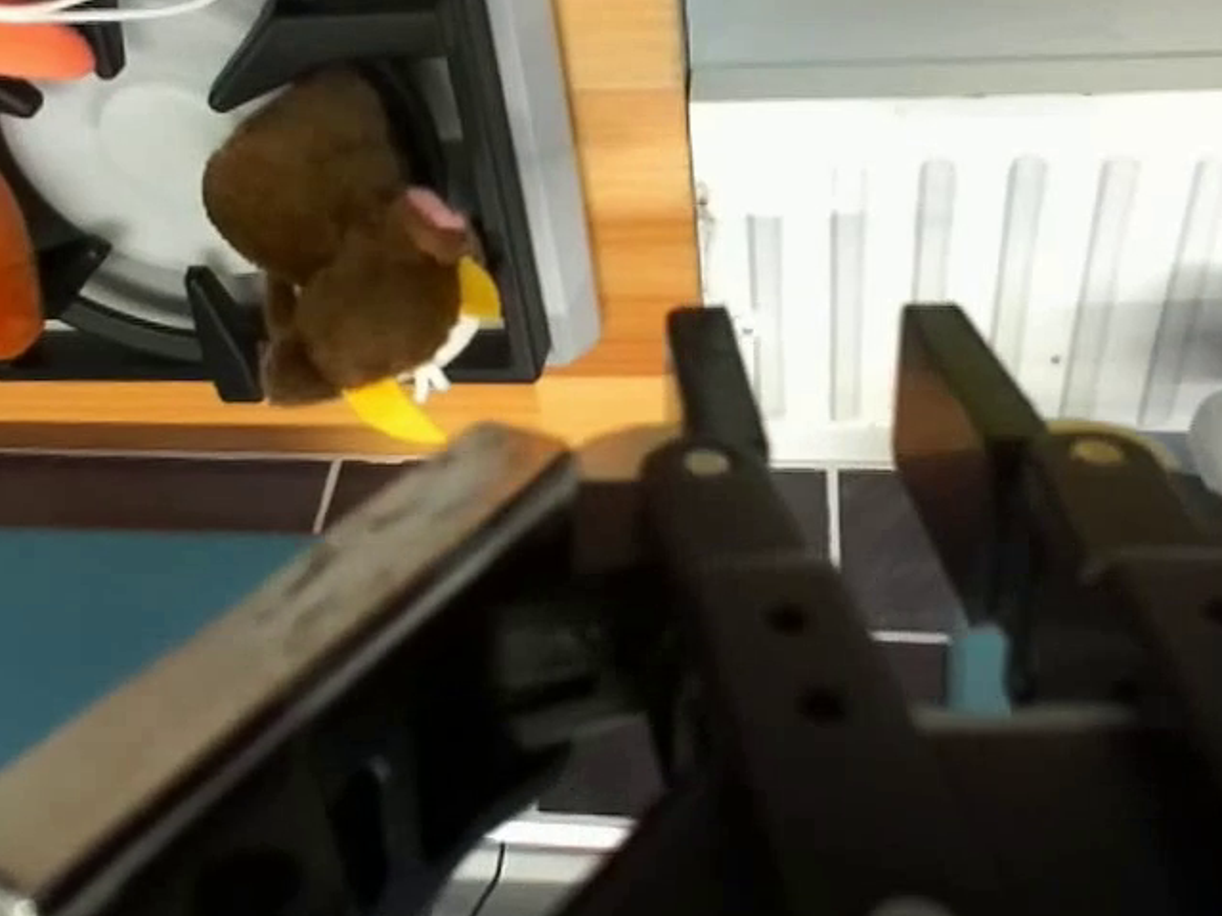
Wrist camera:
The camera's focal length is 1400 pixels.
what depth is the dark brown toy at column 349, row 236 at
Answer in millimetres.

253 millimetres

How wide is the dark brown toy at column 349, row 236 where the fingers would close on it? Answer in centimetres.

3.8 centimetres

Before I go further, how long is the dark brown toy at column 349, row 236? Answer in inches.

2.2 inches

